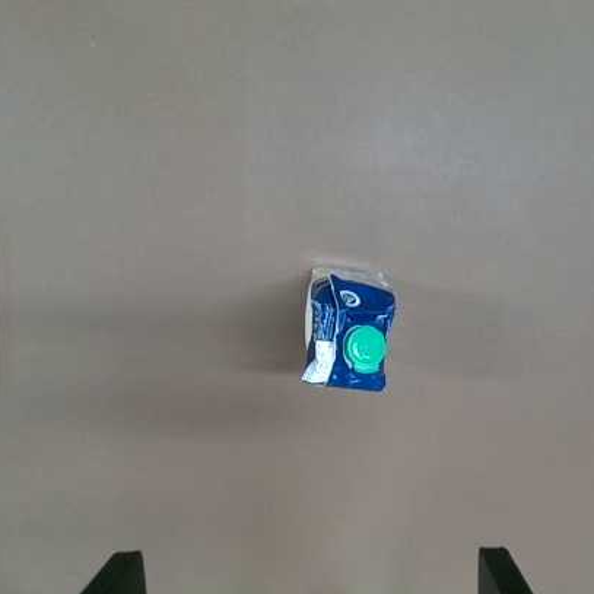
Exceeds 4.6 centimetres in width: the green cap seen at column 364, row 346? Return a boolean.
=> False
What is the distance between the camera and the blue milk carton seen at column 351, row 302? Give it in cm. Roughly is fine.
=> Around 44 centimetres.
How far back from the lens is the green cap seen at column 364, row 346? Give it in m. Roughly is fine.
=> Around 0.43 metres.
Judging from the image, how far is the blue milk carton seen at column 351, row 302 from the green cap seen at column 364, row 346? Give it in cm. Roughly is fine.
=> Around 4 centimetres.
